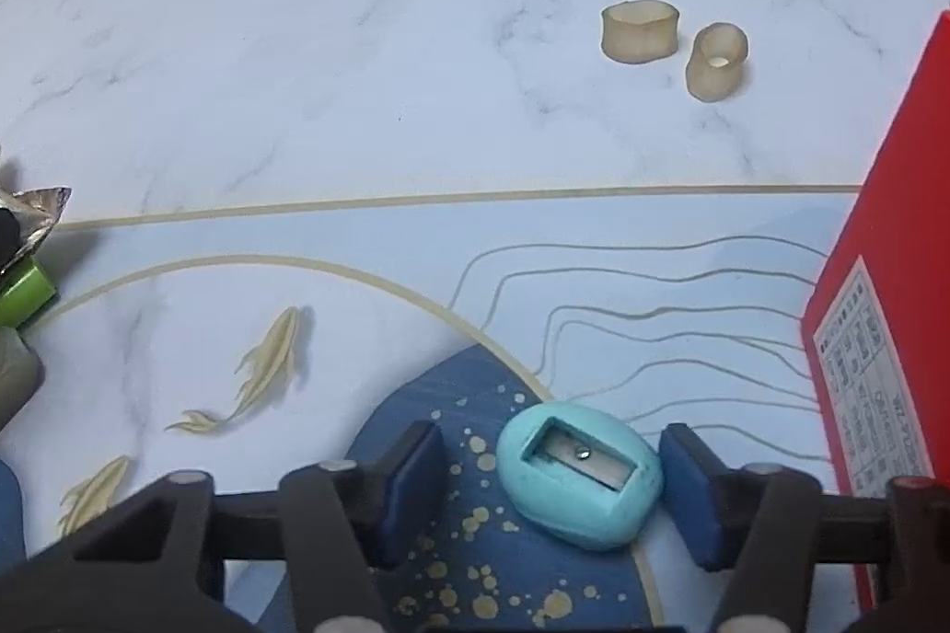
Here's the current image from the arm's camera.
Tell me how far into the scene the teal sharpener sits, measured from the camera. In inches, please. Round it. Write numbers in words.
six inches

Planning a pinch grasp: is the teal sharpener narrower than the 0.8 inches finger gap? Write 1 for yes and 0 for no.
0

